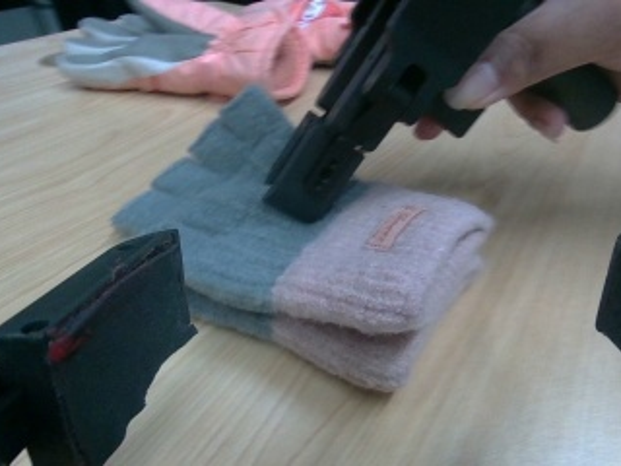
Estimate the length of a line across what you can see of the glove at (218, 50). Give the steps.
Physical span ~ 19.3 cm
Edge pixels: (67, 43), (310, 55)
Span in the image = sqrt((310 - 67)**2 + (55 - 43)**2) = 243 px
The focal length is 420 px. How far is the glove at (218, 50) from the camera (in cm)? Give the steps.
Distance = focal length * physical span / span in the image = 420 * 19.3 / 243 = 33.4 cm
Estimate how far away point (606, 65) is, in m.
0.150
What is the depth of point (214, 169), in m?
0.204
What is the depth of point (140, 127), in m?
0.288
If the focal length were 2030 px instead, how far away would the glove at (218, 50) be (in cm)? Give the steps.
Distance = focal length * physical span / span in the image = 2030 * 19.3 / 243 = 161.2 cm
